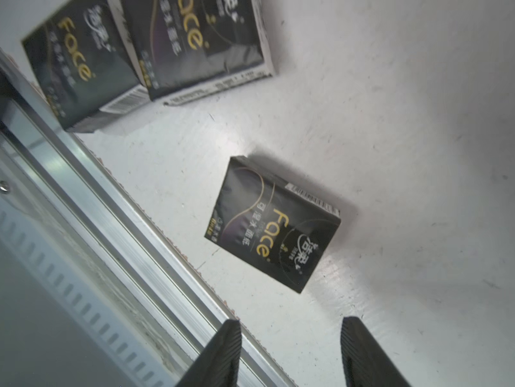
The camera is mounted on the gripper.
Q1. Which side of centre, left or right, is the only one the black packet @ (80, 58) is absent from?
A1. right

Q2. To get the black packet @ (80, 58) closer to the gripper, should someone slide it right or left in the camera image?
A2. right

